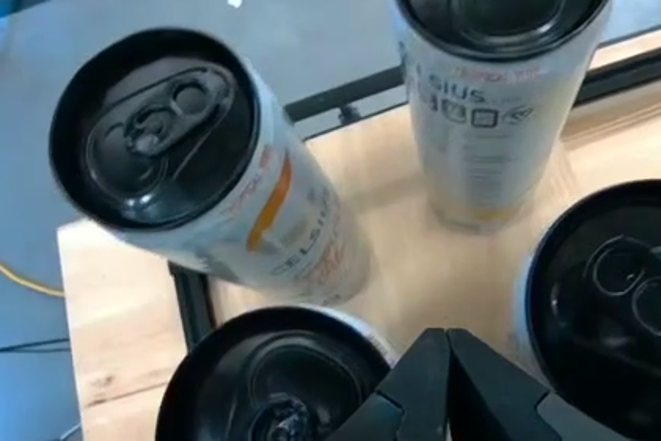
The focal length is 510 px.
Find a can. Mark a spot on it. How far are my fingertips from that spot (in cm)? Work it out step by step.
Where the fingertips would meet: at (449, 353), depth ≈ 11.0 cm
Can: at (184, 164), depth ≈ 12.1 cm
Ahead = object depth - fingertip depth = 12.1 - 11.0 = 1.1 cm
Right of the fingertips ≈ -6.2 cm
Down from the fingertips ≈ -4.3 cm
Total distance = sqrt(ahead^2 + right^2 + down^2) = sqrt(1.1^2 + (-6.2)^2 + (-4.3)^2) = 7.6 cm
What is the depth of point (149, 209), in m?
0.12
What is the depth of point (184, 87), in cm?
12.6
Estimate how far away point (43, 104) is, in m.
1.56
